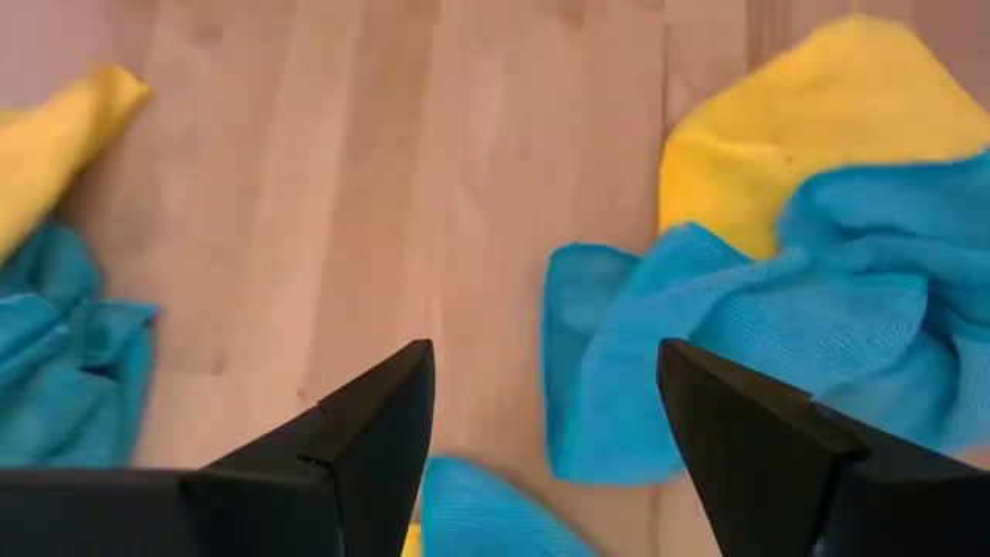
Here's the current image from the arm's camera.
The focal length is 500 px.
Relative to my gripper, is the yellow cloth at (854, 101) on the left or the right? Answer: I'm going with right.
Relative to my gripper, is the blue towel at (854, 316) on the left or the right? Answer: I'm going with right.
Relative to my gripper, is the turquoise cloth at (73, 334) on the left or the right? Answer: I'm going with left.
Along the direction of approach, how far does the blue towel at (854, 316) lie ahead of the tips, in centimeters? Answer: Around 8.7 centimeters to go.
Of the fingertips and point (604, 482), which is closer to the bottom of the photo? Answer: Point (604, 482) is closer to the bottom edge than the fingertips.
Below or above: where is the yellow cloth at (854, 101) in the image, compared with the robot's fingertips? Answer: The yellow cloth at (854, 101) appears above the robot's fingertips in the image.
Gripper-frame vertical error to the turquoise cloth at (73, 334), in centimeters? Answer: Shift 5.8 centimeters down.
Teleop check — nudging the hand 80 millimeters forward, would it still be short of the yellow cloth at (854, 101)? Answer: yes
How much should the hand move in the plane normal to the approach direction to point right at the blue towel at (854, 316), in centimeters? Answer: Go 13.3 centimeters right and 2.5 centimeters down.
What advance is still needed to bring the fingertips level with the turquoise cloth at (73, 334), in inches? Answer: About 5.4 inches, forward only.
